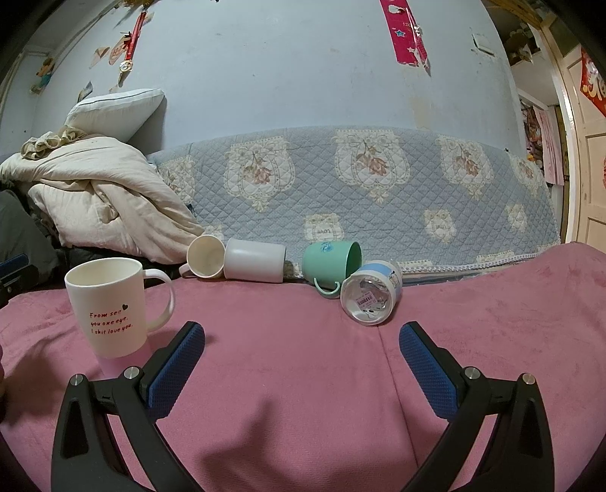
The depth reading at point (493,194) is 47.6 cm.
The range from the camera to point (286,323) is 29.8 cm.
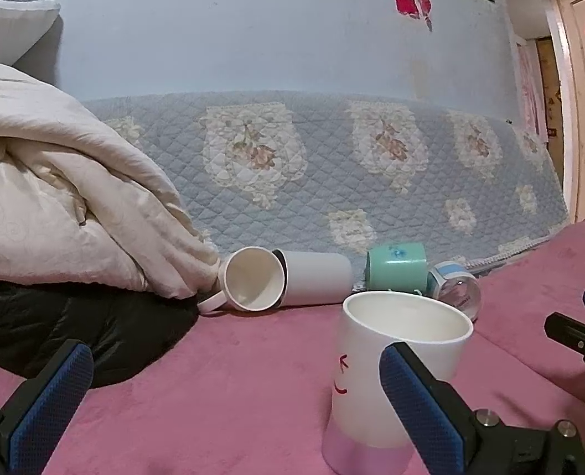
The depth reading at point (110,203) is 29.8 cm.
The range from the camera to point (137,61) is 59.0 cm.
